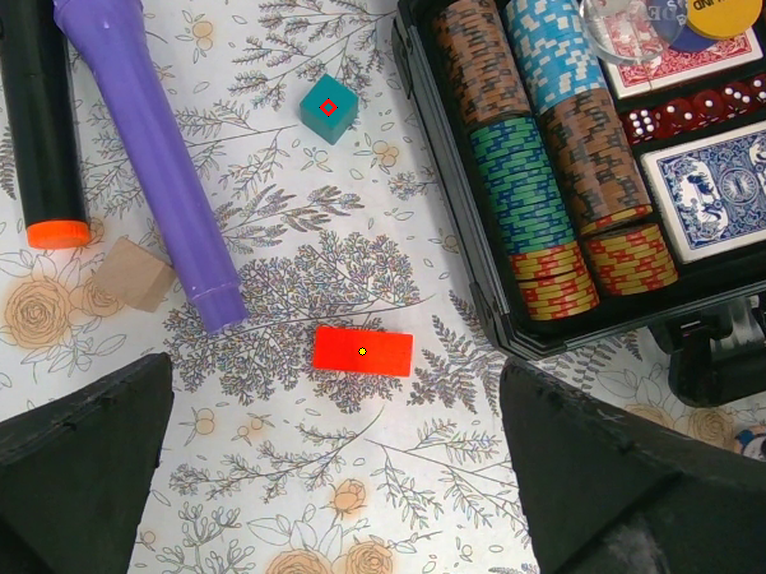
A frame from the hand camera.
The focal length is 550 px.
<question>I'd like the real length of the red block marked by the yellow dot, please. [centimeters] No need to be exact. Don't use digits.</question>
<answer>six centimetres</answer>
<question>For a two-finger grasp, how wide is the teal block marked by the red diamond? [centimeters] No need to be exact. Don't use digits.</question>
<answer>three centimetres</answer>
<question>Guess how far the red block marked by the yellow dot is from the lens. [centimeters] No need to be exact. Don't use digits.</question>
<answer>thirty-one centimetres</answer>
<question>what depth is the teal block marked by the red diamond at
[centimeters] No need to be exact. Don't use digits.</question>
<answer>thirty-two centimetres</answer>
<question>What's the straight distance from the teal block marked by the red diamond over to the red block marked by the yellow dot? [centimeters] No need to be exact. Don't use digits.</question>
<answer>fourteen centimetres</answer>
